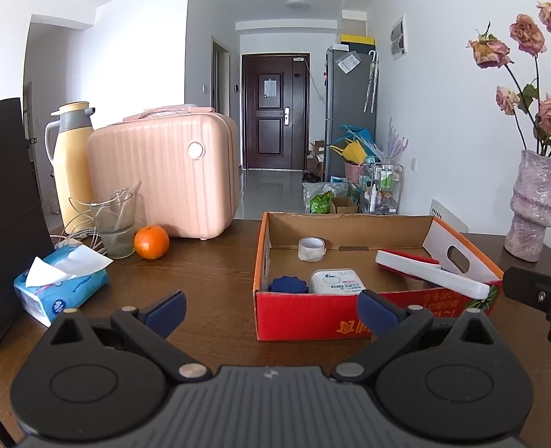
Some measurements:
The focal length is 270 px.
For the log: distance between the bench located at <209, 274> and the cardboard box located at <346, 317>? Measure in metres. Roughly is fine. Around 0.23 m
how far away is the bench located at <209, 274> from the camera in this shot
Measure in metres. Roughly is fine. Around 0.40 m
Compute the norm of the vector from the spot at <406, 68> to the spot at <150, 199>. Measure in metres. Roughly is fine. Around 2.08 m
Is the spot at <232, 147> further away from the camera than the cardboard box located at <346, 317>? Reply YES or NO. YES
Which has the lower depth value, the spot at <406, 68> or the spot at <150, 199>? The spot at <150, 199>
